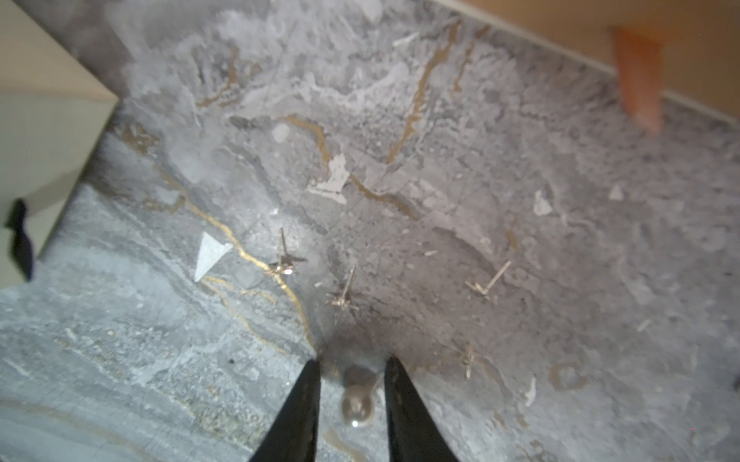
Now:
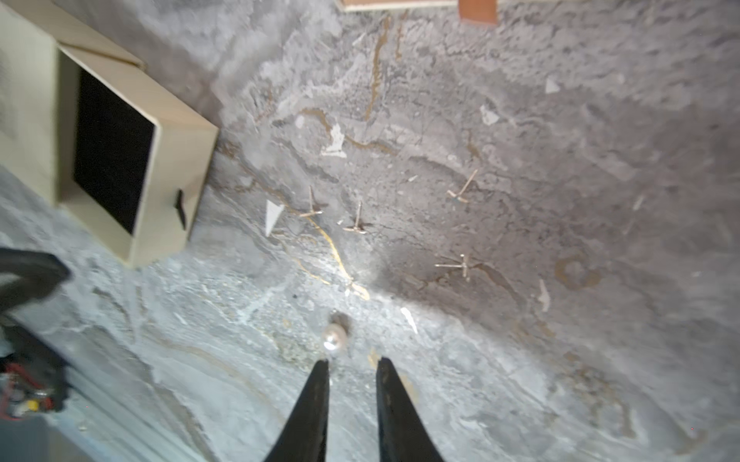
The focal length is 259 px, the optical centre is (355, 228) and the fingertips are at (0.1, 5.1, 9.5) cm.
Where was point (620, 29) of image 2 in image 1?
[702, 155]
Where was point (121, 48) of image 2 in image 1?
out of view
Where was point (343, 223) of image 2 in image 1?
[322, 286]
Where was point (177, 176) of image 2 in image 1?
[22, 178]
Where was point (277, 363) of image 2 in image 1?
[191, 433]
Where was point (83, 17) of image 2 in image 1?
out of view
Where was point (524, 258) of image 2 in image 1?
[525, 357]
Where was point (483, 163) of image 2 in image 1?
[518, 255]
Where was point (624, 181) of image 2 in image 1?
[641, 304]
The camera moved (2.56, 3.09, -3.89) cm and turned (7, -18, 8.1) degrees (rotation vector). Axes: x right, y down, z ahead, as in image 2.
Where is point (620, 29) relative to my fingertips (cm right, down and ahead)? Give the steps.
Same point in image 1: (702, 155)
Lens distortion: small
With the camera's turn undone = (702, 155) rotated by (-7, 18, -8.1) degrees = (1040, 55)
Disparity in x = 1040 - 620 = 420 px
Pixels from centre = 1040 - 355 = 685 px
Depth = (focal length × move right - pixels from centre × move ahead) / disparity = (259 × 2.56 - 685 × (-3.89)) / 420 = (663.04 - (-2664.65)) / 420 = 3327.69 / 420 = 7.9 cm
Right of the camera ≈ 8.1 cm
Down from the camera ≈ -5.7 cm
Offset = (right, down, depth) - fingertips = (8.1, -5.7, 7.9) - (0.1, 5.1, 9.5) = (8.0, -10.8, -1.6) cm
Between the fingers? no
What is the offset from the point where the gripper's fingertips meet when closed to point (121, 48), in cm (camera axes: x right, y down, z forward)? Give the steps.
Same point in image 1: out of view, so can't triangulate
Estimated depth ≈ 13.8 cm
Right of the camera ≈ -12.5 cm
Down from the camera ≈ -9.0 cm
Offset = (right, down, depth) - fingertips = (-12.5, -9.0, 13.8) - (0.1, 5.1, 9.5) = (-12.6, -14.1, 4.3) cm
Between the fingers? no
